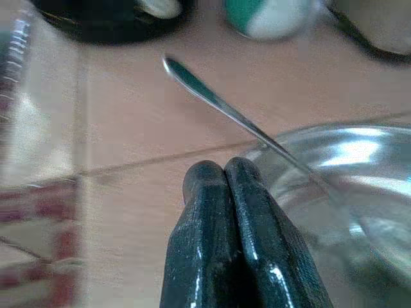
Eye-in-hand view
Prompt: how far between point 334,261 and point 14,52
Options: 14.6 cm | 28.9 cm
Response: 28.9 cm

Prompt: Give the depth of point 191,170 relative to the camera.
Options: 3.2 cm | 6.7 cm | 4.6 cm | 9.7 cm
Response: 9.7 cm

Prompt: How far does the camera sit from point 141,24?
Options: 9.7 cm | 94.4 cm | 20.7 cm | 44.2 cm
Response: 20.7 cm

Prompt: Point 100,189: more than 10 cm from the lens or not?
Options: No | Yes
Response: Yes

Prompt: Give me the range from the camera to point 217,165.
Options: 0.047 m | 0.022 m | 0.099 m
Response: 0.099 m

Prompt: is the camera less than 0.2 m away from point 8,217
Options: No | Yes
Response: Yes

